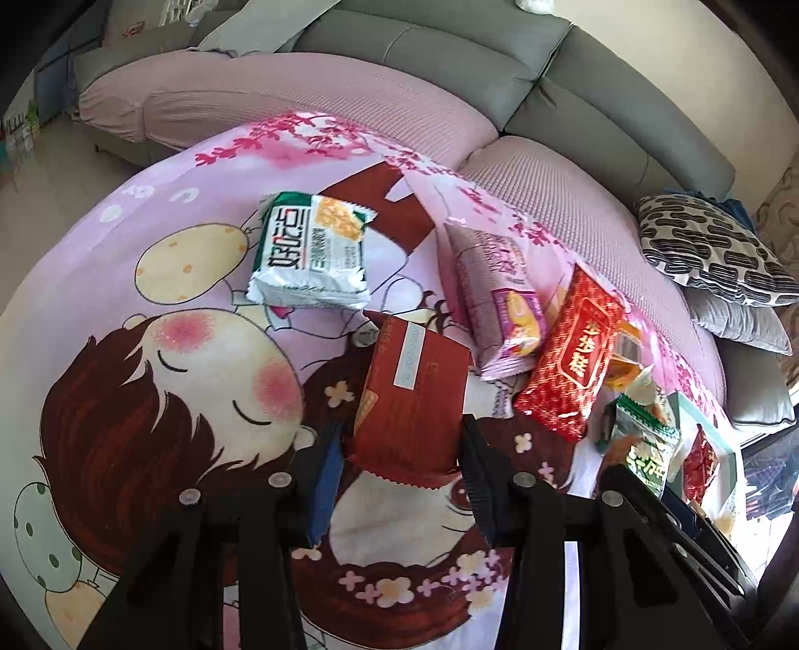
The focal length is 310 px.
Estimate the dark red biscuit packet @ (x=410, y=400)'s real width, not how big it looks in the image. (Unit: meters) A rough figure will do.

0.04 meters wide.

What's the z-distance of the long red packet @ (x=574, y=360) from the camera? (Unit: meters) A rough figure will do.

0.18 meters.

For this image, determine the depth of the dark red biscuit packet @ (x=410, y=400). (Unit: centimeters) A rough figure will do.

About 11 centimeters from the camera.

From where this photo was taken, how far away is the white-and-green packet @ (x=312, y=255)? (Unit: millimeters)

About 134 millimeters from the camera.

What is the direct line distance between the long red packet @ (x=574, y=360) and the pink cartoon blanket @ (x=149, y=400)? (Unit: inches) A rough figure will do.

About 9 inches apart.

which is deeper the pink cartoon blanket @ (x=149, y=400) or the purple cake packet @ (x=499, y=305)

My answer is the purple cake packet.

